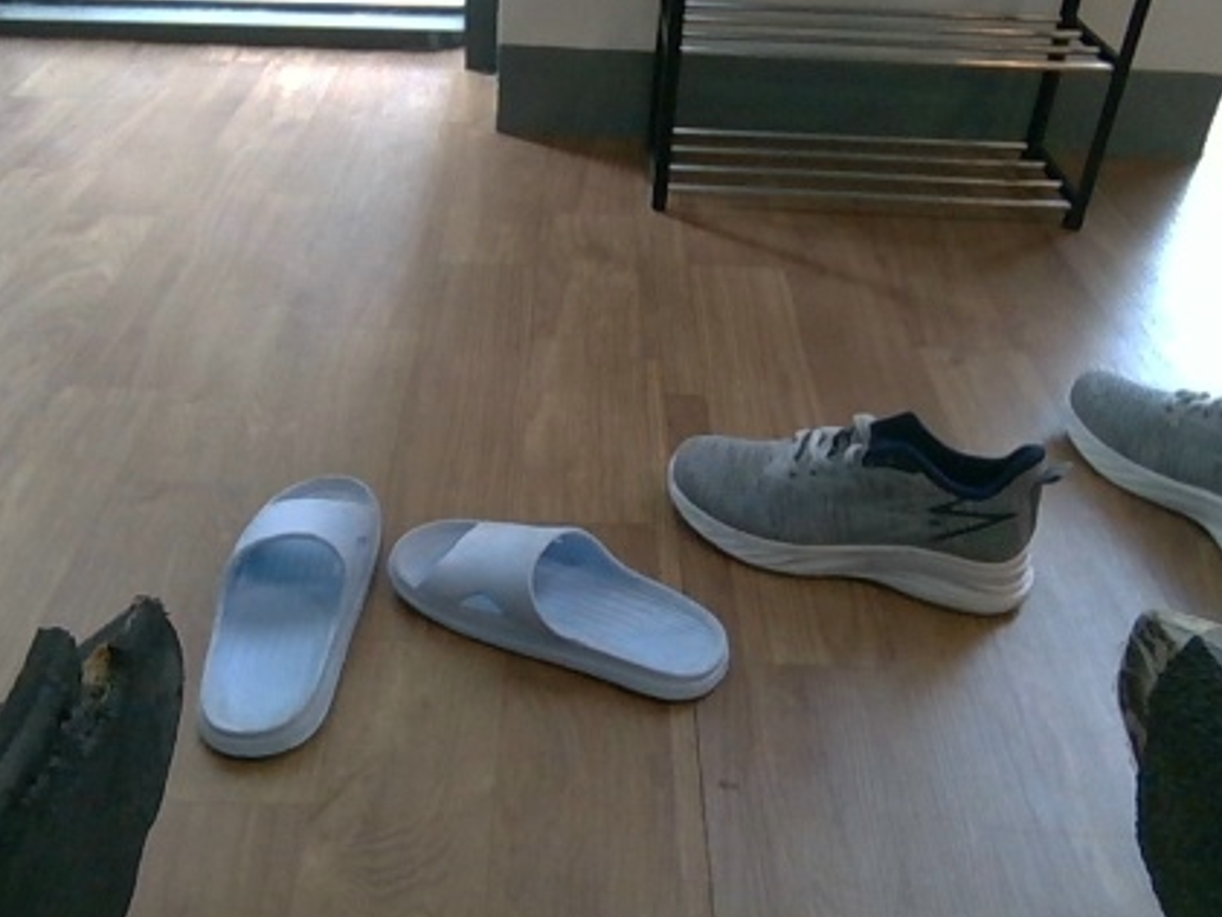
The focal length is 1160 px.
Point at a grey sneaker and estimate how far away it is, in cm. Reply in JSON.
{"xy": [875, 497], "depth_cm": 79.5}
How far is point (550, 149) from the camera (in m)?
1.50
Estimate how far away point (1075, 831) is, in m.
0.65
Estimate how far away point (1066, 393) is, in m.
1.01
